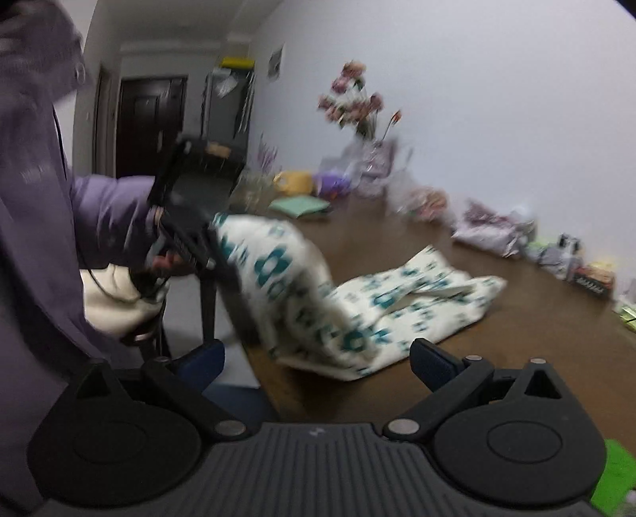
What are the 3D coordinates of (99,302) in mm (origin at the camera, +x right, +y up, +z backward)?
(-581, -80, -627)

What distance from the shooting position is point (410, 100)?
1.017m

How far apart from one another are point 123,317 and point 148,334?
9.1 cm

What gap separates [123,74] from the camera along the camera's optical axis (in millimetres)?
2766

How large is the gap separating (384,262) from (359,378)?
298 millimetres

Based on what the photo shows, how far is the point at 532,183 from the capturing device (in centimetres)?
66.3

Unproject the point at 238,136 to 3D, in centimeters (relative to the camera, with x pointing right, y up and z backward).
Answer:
(-89.6, 150.6, -297.7)

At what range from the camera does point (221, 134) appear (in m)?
2.893

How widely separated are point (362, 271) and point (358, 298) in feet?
0.482

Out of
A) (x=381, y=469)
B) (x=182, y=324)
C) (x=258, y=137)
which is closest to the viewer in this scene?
(x=381, y=469)

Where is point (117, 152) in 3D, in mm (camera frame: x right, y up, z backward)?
(-2729, 1625, -3098)

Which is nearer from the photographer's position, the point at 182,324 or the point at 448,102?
the point at 448,102

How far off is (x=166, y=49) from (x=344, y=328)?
471.2cm

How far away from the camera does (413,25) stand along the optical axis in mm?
882

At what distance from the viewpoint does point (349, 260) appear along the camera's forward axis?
0.495m

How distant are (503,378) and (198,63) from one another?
15.394 feet

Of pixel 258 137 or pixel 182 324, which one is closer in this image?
pixel 182 324

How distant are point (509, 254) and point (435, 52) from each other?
2.715 feet

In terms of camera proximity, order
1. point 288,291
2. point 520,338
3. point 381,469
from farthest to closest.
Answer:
point 520,338, point 288,291, point 381,469

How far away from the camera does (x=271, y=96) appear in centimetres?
230.0

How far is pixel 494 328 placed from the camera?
0.328m

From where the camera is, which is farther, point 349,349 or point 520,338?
point 520,338

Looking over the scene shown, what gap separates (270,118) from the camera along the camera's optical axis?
236.3cm
